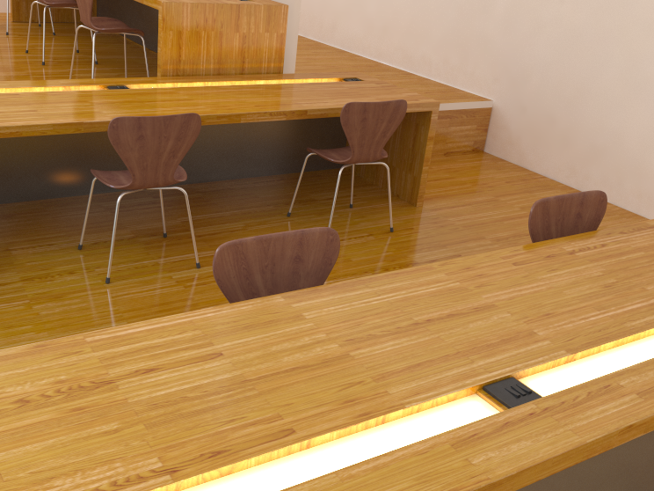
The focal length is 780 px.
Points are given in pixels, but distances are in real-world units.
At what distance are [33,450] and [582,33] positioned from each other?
448 cm

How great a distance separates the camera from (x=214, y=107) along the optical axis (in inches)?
142

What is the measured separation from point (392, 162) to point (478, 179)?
2.57ft

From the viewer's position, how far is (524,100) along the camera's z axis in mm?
5352

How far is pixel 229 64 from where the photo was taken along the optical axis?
4.31m

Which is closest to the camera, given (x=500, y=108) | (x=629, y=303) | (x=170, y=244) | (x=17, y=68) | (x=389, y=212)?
(x=629, y=303)

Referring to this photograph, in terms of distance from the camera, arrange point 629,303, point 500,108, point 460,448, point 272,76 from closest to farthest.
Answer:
point 460,448 < point 629,303 < point 272,76 < point 500,108

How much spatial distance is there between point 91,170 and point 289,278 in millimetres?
1481

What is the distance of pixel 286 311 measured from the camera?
6.10 ft

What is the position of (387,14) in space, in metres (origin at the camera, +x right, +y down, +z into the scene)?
(0.49, -1.89, 6.40)

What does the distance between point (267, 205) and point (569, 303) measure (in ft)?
7.79

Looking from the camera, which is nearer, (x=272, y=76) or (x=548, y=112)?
(x=272, y=76)

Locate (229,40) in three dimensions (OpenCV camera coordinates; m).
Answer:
(-0.53, -1.12, 4.25)

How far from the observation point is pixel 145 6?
19.5 ft

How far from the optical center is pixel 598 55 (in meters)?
4.83

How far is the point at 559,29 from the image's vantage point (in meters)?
5.04

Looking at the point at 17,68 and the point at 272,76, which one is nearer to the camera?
the point at 272,76

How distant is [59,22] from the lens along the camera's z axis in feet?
22.1

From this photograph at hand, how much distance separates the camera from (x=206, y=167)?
4.41 m

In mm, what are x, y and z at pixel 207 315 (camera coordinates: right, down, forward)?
(-278, 162, 1795)

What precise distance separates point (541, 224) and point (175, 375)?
1480 millimetres

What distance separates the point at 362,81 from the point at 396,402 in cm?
323

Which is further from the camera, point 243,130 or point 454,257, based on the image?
point 243,130
